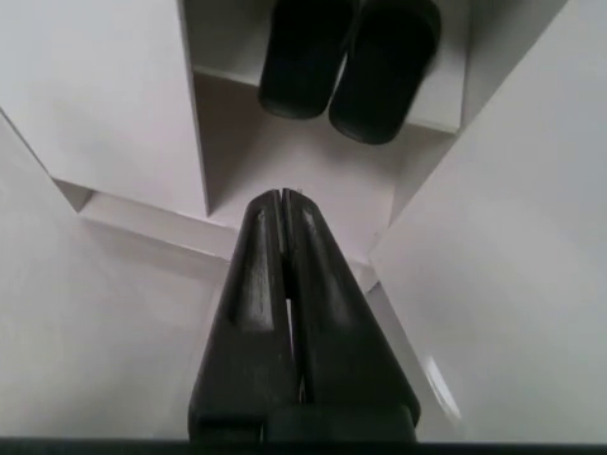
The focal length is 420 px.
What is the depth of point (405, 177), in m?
0.652
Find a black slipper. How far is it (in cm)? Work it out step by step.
Location: (311, 23)
Edge pixels: (269, 49), (341, 62)
Size in pixels = sqrt((341 - 269)**2 + (62 - 49)**2) = 73 px
Physical size ~ 8.5 cm
Depth = focal length * physical size / size in pixels = 420 * 8.5 / 73 = 48.9 cm
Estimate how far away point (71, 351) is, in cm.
74.1
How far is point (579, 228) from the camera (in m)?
0.299
